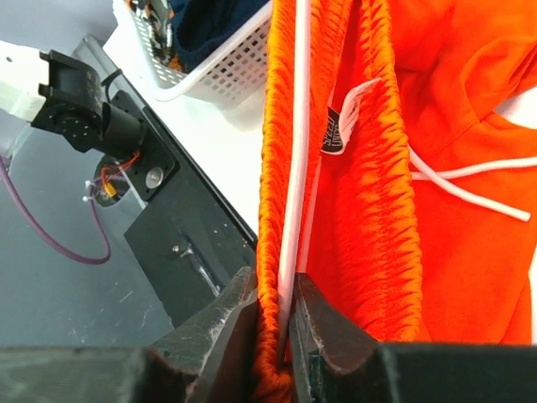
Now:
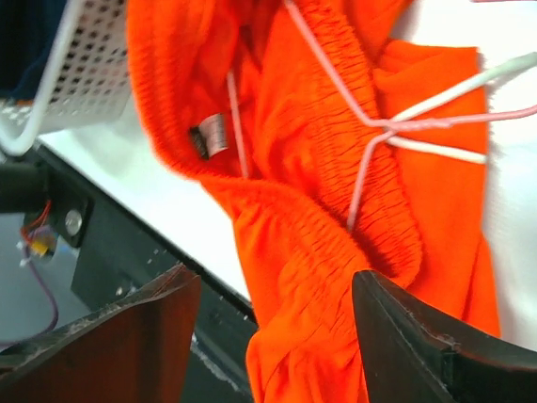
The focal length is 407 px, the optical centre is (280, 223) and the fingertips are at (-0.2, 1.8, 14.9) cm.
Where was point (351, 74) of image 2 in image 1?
[457, 124]
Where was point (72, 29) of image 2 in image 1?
[258, 25]
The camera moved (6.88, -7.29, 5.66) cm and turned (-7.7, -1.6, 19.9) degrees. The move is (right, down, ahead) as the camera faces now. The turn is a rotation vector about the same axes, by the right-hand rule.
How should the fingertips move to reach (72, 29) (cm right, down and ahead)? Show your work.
In image 1: (258, 25)
Lens distortion: small
With the camera's turn undone = (258, 25) rotated by (7.7, 1.6, -19.9) degrees = (187, -26)
Parallax in x = 187 − 72 = 115 px
Pixels from centre = 187 − 280 = -93 px
Depth = (focal length × move right − pixels from centre × move ahead) ÷ parallax = (407 × 6.88 − (-93) × 5.66) ÷ 115 = (2800.16 − (-526.38)) ÷ 115 = 3326.54 ÷ 115 = 28.9 cm
Right of the camera ≈ -14.9 cm
Down from the camera ≈ -14.0 cm
Offset = (right, down, depth) − fingertips = (-14.9, -14.0, 28.9) − (-0.2, 1.8, 14.9) = (-14.7, -15.8, 14.0) cm
Between the fingers? no
